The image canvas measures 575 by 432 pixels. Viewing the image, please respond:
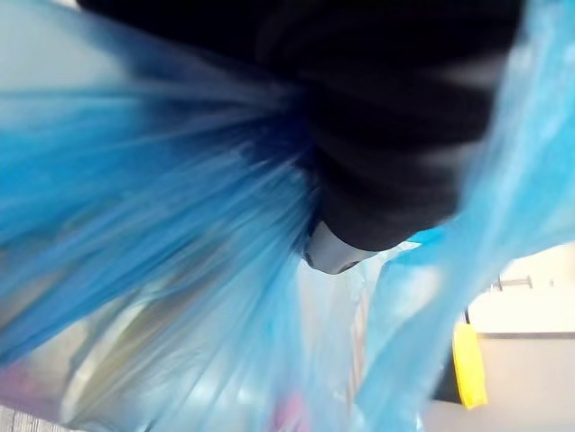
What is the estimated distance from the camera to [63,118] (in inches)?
3.16

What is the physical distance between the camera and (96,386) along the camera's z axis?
4.06 inches

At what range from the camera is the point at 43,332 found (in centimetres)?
8.9

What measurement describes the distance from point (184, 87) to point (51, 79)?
3.5cm

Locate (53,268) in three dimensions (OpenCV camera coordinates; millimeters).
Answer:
(-70, 16, 84)

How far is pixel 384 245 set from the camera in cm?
8.1

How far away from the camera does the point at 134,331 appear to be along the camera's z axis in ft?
0.34

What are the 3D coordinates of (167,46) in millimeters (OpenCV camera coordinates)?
(-31, -43, 73)

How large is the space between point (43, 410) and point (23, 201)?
7.2cm

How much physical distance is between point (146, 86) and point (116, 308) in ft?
0.24

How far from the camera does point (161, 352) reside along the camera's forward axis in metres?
0.11

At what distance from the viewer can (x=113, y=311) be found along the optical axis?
9.7 centimetres

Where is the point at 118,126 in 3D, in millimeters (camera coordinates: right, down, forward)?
(-50, -26, 84)

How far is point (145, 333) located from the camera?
0.348 ft

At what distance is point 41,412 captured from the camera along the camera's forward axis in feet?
0.30

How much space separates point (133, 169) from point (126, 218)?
0.02 meters

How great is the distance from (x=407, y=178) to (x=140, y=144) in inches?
3.05

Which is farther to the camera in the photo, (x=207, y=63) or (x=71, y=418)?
(x=71, y=418)

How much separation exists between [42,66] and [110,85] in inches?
0.62
